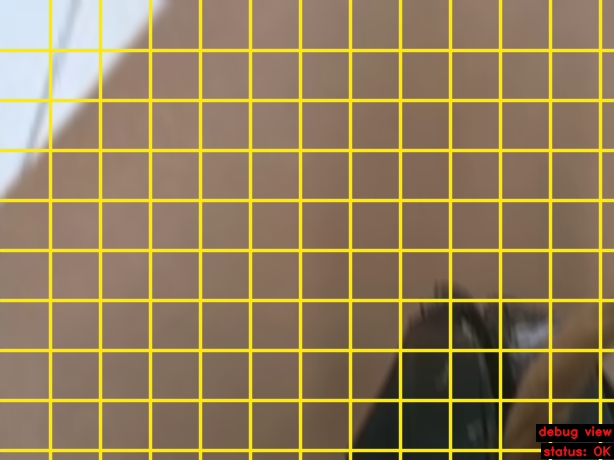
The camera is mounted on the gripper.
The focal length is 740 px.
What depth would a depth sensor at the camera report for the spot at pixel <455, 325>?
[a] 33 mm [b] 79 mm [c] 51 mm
b
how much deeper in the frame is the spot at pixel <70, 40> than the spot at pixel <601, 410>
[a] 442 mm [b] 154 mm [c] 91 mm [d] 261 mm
d
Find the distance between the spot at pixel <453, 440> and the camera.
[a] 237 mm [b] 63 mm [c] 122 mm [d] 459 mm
b
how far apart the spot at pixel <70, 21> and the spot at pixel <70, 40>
14 mm
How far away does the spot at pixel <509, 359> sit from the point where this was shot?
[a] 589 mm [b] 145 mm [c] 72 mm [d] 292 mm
c
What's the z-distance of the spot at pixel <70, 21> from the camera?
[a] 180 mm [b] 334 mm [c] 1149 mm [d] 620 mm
b
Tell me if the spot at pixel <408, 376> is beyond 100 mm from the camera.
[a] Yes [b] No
b
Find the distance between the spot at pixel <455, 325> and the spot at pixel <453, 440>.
18 mm
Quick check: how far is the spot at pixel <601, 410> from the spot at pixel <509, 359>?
11 mm
